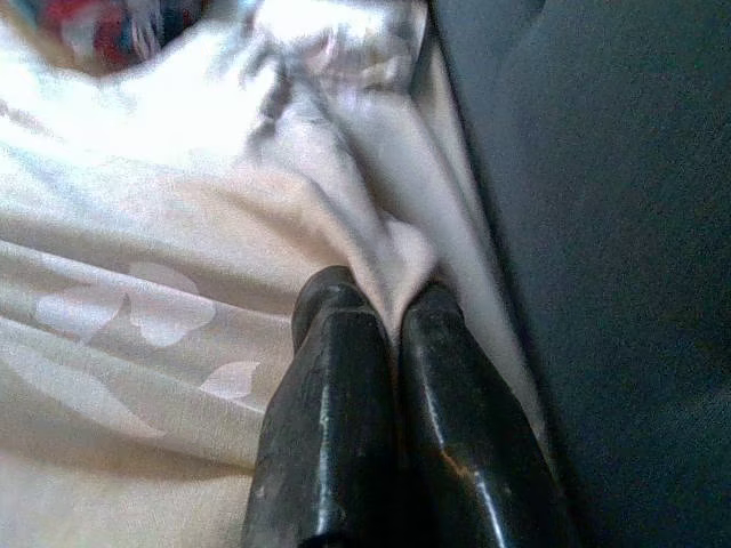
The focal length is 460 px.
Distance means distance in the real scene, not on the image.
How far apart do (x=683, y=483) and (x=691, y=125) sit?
0.133 metres

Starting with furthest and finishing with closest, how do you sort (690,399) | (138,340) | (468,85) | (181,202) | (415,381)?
1. (468,85)
2. (690,399)
3. (181,202)
4. (138,340)
5. (415,381)

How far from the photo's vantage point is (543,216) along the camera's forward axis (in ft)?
0.938

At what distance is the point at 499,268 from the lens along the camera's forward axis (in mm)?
344

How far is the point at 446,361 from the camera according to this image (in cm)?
6.5

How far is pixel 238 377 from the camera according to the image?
3.96 inches

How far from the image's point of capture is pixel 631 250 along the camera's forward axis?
0.655 feet

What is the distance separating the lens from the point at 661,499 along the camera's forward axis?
18.1cm

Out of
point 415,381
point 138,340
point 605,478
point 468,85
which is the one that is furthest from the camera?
point 468,85

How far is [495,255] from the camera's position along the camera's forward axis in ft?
1.170

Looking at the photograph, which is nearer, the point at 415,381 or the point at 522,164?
the point at 415,381

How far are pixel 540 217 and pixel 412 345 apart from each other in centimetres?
24.9

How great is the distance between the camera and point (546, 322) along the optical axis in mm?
289

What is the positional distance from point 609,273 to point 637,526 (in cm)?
11.2

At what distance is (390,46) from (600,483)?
0.472m

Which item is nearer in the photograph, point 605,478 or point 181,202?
point 181,202

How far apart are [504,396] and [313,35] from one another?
53.3 centimetres

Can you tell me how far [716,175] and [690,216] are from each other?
1.8cm

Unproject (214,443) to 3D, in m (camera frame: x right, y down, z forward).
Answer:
(-0.029, 0.034, 0.088)

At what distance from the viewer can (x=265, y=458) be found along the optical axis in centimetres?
6.0

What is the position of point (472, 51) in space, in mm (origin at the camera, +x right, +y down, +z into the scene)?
(102, -203, 425)

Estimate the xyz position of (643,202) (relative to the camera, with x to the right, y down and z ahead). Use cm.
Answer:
(11.8, -2.8, 19.0)

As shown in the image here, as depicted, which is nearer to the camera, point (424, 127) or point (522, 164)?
point (522, 164)
